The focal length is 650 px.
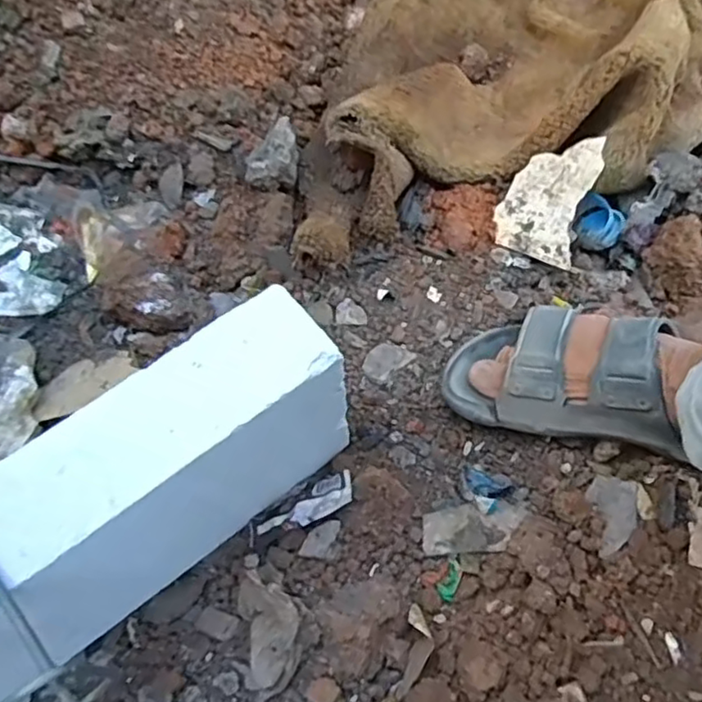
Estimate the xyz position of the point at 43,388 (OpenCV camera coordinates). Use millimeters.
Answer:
(-307, 40, 697)

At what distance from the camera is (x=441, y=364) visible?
0.655 m

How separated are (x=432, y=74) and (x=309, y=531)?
537 millimetres

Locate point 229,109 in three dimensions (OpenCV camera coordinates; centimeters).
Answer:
(-13.6, -27.7, 79.3)

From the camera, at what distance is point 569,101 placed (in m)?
0.693

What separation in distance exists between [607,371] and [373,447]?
22.6 cm

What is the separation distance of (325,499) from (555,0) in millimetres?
716

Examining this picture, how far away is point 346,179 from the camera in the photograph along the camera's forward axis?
73.7 cm

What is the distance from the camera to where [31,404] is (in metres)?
0.668

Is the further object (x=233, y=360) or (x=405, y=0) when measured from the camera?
(x=405, y=0)

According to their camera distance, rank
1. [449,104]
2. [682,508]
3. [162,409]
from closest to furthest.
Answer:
1. [162,409]
2. [682,508]
3. [449,104]

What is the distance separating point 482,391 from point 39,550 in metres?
0.375

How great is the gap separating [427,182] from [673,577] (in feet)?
1.588

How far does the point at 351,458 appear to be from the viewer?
0.616 metres

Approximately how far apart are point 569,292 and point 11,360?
1.899 feet

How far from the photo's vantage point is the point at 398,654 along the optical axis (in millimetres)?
512

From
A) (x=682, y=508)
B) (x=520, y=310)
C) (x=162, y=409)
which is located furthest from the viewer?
(x=520, y=310)

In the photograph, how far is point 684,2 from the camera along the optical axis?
2.391 feet

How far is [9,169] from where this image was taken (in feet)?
2.751

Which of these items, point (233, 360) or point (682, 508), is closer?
point (233, 360)

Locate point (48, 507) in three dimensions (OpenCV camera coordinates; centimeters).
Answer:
(-18.1, 9.6, 41.4)

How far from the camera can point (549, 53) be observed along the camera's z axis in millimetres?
821

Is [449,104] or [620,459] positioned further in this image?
[449,104]
